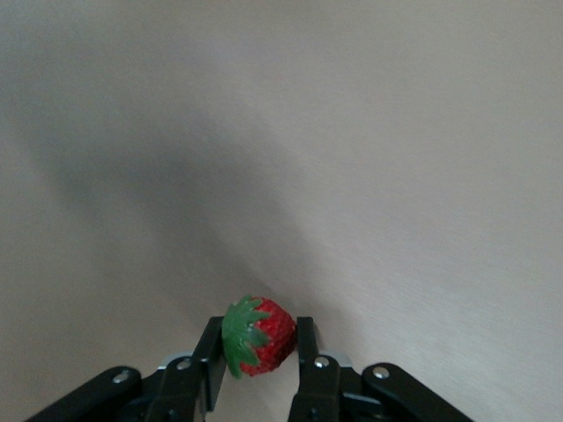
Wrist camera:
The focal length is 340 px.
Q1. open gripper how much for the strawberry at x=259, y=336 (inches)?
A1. Approximately 1.2 in.

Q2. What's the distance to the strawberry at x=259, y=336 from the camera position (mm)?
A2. Its depth is about 137 mm.

